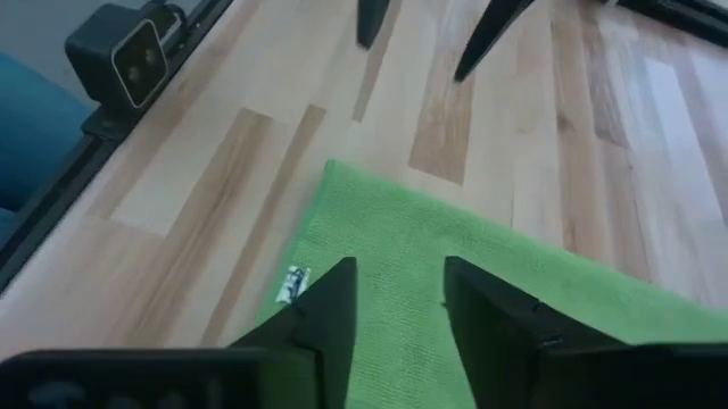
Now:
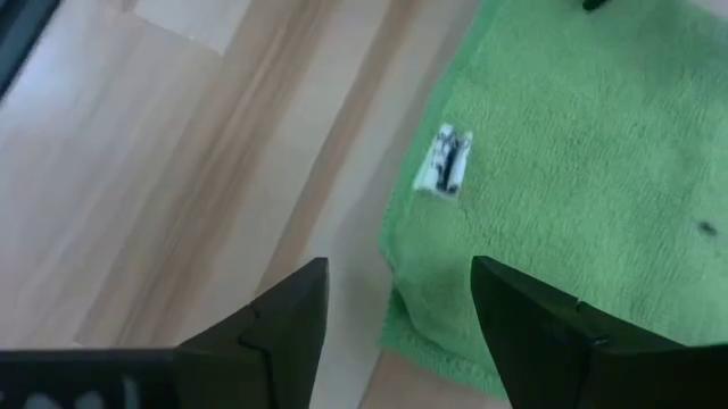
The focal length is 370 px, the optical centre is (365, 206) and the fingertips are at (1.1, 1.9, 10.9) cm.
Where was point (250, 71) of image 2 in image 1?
[174, 257]
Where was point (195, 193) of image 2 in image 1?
[141, 323]
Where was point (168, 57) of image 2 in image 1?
[131, 242]
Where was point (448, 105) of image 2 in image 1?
[296, 254]
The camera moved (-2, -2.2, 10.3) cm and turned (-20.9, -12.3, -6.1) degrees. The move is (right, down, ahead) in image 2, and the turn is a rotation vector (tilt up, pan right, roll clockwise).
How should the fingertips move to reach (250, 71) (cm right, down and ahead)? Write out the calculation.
Match in image 1: (174, 257)
Lens distortion: small, but the shift is too small to rely on once the turn is undone
Estimated depth ~ 12.3 cm
Right of the camera = (x - centre x) * depth / focal length = (250 - 365) * 12.3 / 370 = -3.8 cm
Down from the camera = (y - centre y) * depth / focal length = (71 - 206) * 12.3 / 370 = -4.5 cm
Offset = (right, down, depth) - fingertips = (-3.8, -4.5, 12.3) - (1.1, 1.9, 10.9) = (-4.9, -6.4, 1.4) cm
Would closing now pinch that exact spot? no
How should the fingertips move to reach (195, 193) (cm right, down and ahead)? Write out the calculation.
Match in image 1: (141, 323)
Lens distortion: small
With the camera's turn undone = (141, 323) rotated by (20.9, 12.3, 6.1) degrees = (241, 163)
Parallax in x = 241 - 195 = 46 px
Pixels from centre = 241 - 365 = -124 px
Depth = (focal length * move right - pixels from centre * move ahead) / parallax = (370 * (-2) - (-124) * 10.3) / 46 = (-740 - (-1277.2)) / 46 = 537.2 / 46 = 11.7 cm
Right of the camera = (x - centre x) * depth / focal length = (195 - 365) * 11.7 / 370 = -5.4 cm
Down from the camera = (y - centre y) * depth / focal length = (193 - 206) * 11.7 / 370 = -0.4 cm
Offset = (right, down, depth) - fingertips = (-5.4, -0.4, 11.7) - (1.1, 1.9, 10.9) = (-6.5, -2.3, 0.8) cm
Would closing now pinch that exact spot? no
